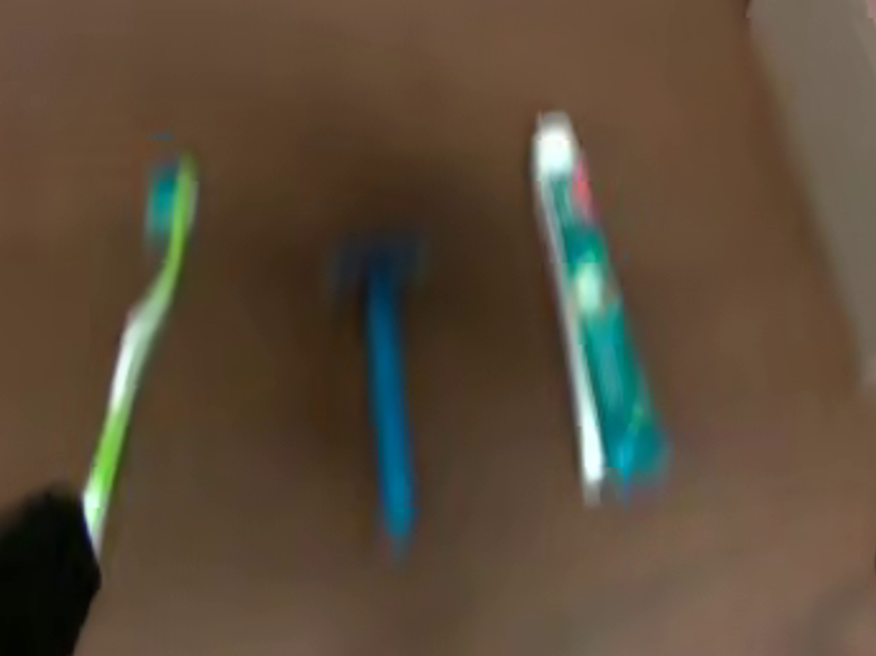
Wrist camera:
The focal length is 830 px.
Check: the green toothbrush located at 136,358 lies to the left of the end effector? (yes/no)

Yes.

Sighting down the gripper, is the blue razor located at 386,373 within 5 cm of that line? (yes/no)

No.

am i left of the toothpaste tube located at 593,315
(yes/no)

Yes.

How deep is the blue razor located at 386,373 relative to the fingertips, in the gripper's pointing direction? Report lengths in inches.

7.6 in.

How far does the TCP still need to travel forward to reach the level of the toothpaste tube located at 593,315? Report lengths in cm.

20.8 cm more.

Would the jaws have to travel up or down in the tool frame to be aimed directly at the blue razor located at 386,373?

In the end effector's frame, the vertical direction toward the blue razor located at 386,373 is down.

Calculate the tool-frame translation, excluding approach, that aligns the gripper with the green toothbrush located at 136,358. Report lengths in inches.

It's 5.2 in to the left and 4.7 in down.

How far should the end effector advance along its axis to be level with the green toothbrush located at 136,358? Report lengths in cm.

Still 20.5 cm.

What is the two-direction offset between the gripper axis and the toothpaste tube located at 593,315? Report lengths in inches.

The alignment correction needed for the toothpaste tube located at 593,315 in the gripper's own frame is 2.0 in to the right and 3.9 in down.

